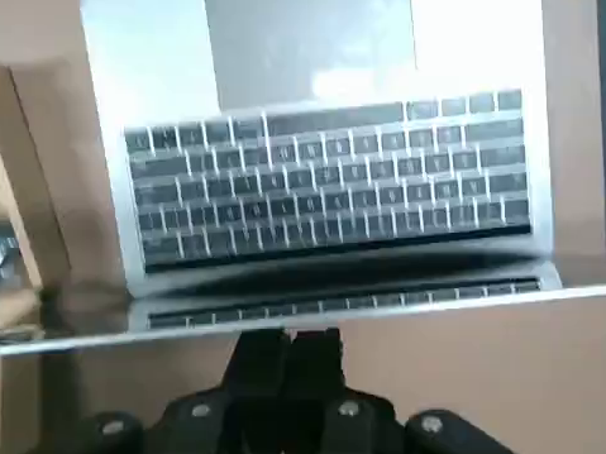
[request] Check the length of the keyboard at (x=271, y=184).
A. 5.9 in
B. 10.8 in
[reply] B
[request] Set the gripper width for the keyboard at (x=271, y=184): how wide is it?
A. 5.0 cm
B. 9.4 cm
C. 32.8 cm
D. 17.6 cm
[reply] B
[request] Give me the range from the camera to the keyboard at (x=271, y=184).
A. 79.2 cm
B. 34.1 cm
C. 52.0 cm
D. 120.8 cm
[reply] B
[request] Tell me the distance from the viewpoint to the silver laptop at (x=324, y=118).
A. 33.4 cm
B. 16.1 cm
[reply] A
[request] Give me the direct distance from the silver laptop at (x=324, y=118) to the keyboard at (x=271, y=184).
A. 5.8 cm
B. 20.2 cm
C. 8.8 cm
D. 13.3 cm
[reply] A
